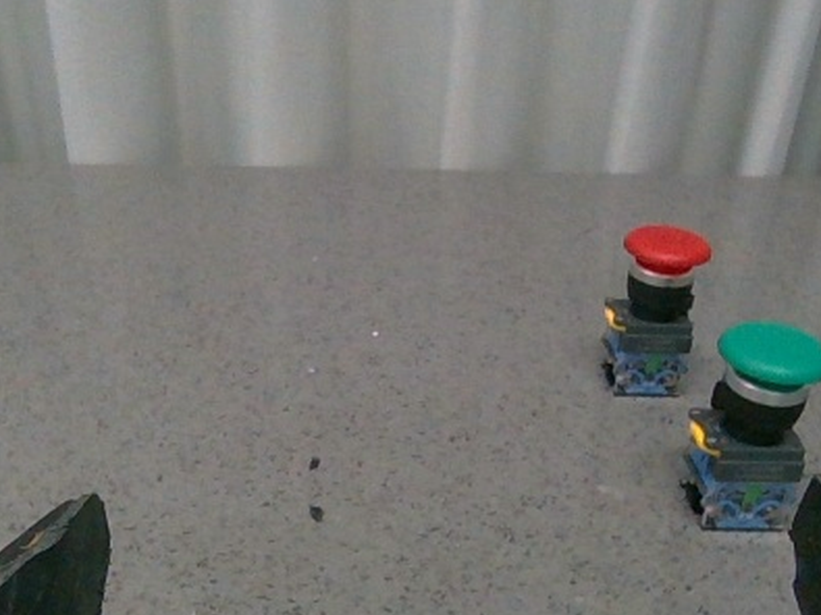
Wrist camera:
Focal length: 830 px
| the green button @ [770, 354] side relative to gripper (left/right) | Right. |
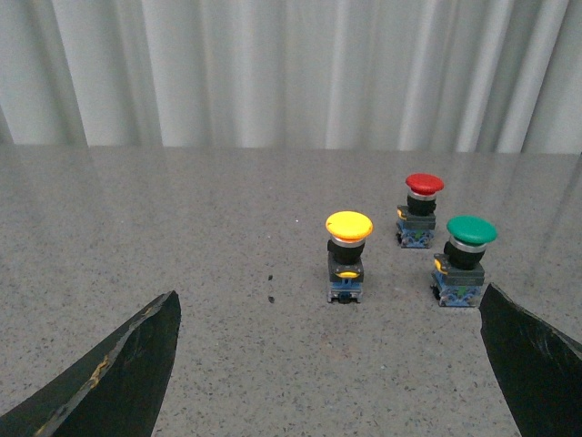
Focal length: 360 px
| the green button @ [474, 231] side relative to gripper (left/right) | Right. |
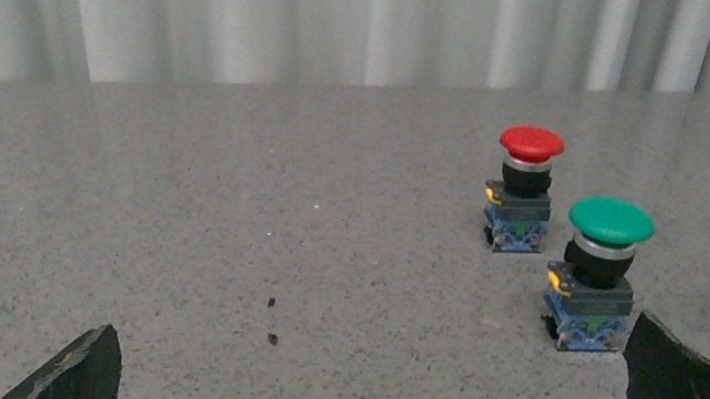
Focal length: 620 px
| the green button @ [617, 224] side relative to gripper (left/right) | Right. |
